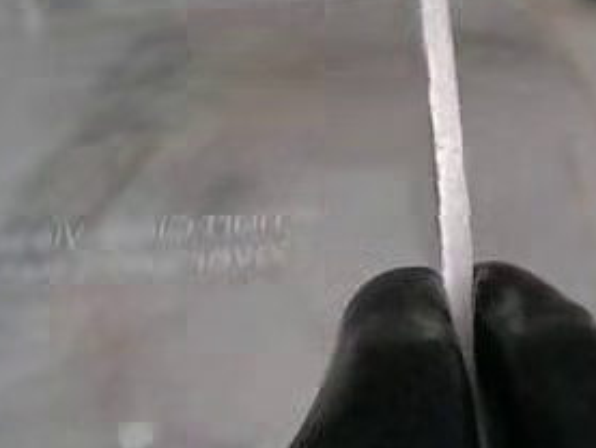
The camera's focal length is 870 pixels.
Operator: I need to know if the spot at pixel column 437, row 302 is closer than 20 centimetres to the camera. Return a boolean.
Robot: True
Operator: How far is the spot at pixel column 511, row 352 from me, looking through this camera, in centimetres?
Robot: The camera is 7.3 centimetres from the spot at pixel column 511, row 352.
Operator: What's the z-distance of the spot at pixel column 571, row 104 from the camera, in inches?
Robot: About 32.8 inches from the camera.
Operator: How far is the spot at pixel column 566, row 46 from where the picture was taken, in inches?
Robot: The camera is 33.4 inches from the spot at pixel column 566, row 46.
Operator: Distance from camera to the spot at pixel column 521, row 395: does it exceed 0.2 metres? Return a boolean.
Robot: False
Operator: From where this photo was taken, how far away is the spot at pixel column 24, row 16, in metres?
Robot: The depth is 0.167 metres.
